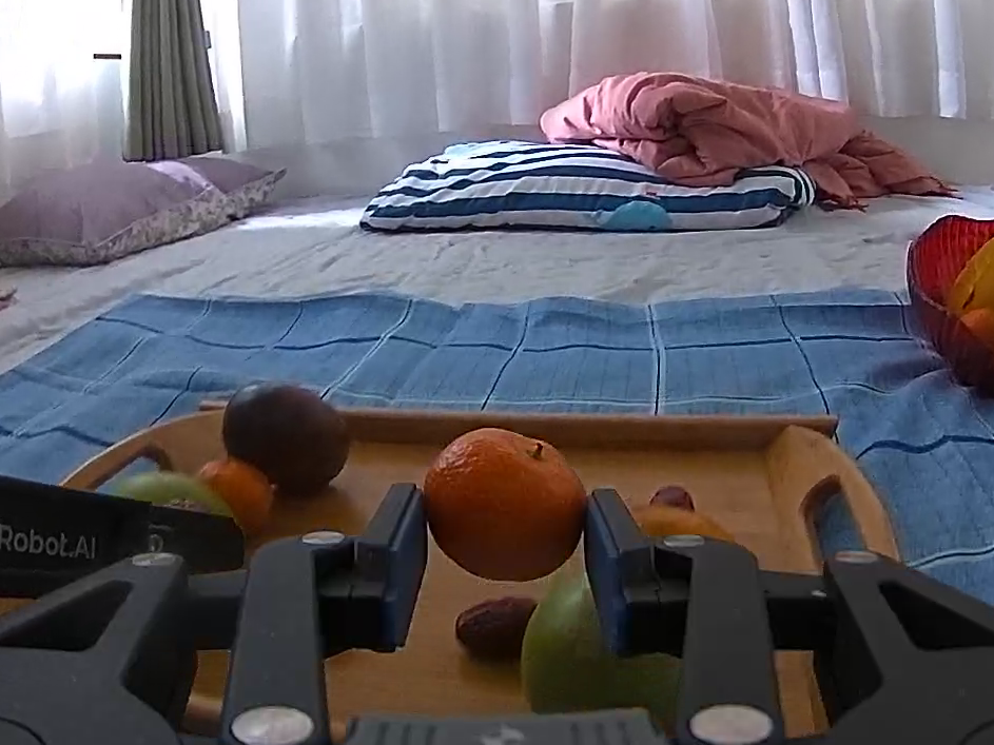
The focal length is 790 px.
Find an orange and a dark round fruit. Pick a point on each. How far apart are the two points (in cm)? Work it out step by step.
Orange: pixel (505, 504), depth ~ 14.2 cm
Dark round fruit: pixel (277, 428), depth ~ 36.0 cm
Gap across the image ~ 10.9 cm
Depth gap = 36.0 - 14.2 = 21.8 cm
Straight-line distance = sqrt(gap across the image**2 + depth gap**2) = sqrt(10.9**2 + 21.8**2) = 24.4 cm
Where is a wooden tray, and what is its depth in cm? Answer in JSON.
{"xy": [763, 475], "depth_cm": 37.5}
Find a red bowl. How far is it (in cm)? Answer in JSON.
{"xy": [950, 242], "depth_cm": 55.1}
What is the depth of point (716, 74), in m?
1.605
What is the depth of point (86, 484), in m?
0.343
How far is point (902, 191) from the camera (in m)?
1.381
